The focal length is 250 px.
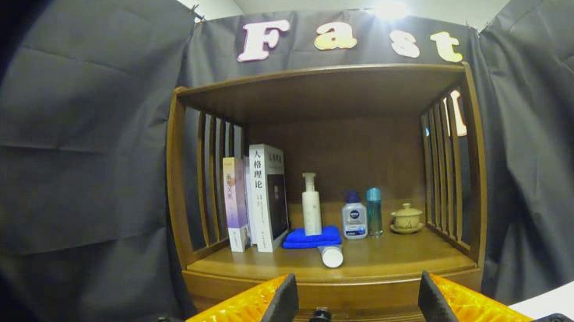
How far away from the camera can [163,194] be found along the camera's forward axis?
3.227 feet

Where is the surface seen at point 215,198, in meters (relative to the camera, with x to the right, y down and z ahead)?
(-0.176, 0.098, 0.593)

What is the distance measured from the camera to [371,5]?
1398 millimetres

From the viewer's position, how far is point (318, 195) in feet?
2.06

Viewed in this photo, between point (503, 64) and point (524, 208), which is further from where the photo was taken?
point (503, 64)

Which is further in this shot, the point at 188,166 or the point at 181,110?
the point at 188,166

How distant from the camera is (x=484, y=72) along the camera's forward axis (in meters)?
0.96

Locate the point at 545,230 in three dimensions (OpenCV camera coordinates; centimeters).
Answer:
(92.7, 29.2, 53.9)

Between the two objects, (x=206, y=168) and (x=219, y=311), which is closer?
(x=219, y=311)

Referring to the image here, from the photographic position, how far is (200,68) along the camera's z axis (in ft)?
3.98

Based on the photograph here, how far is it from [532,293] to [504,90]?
1.10 m

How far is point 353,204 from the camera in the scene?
590mm

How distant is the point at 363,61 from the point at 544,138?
0.92 m

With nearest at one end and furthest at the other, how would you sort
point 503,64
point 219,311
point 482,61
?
1. point 219,311
2. point 503,64
3. point 482,61

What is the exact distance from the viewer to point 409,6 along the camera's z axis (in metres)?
1.31

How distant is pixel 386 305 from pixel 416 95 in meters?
0.48

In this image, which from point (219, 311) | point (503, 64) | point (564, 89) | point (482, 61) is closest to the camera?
point (219, 311)

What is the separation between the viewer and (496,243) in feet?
2.76

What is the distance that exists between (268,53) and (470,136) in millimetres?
1129

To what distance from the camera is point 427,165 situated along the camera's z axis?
0.62 meters

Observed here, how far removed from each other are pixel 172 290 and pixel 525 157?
5.304 feet

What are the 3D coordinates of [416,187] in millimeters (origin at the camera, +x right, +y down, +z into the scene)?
(363, 86, 652)

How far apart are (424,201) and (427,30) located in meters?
1.13
